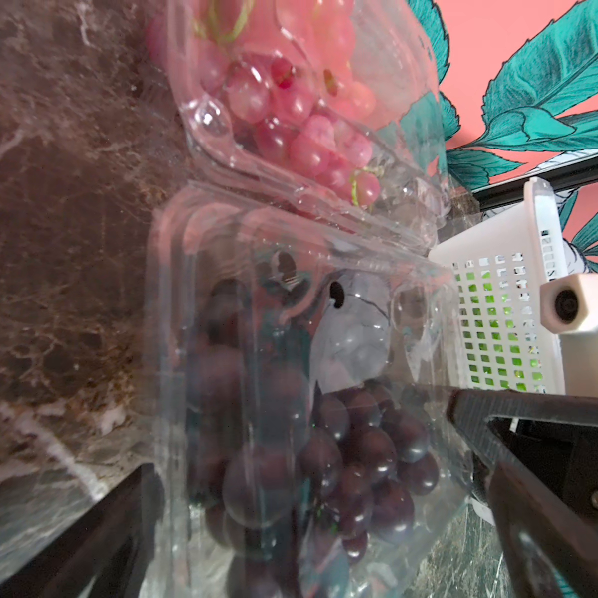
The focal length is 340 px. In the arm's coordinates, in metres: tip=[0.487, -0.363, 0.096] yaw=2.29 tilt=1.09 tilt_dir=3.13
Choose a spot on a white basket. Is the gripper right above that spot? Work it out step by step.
White basket: pixel (505, 256)
Spot straight below the gripper: (188, 450)
Error right in the picture ≈ 0.215 m
Error up in the picture ≈ 0.118 m
Picture right, in the arm's axes = (cos(yaw), sin(yaw)) = (cos(2.29), sin(2.29)) = (-0.659, 0.752)
Picture up, in the arm's axes = (-sin(yaw), cos(yaw)) = (-0.752, -0.659)
Move = error right × picture right + error up × picture up = 0.215 × (-0.659, 0.752) + 0.118 × (-0.752, -0.659) = (-0.230, 0.084) m
Goal = tip + move = (0.487, -0.363) + (-0.230, 0.084) = (0.257, -0.279) m
Length of the move = √((-0.230)² + 0.084²) = 0.245 m
Lined up (within 0.02 m)? 0.245 ≥ 0.02, so no
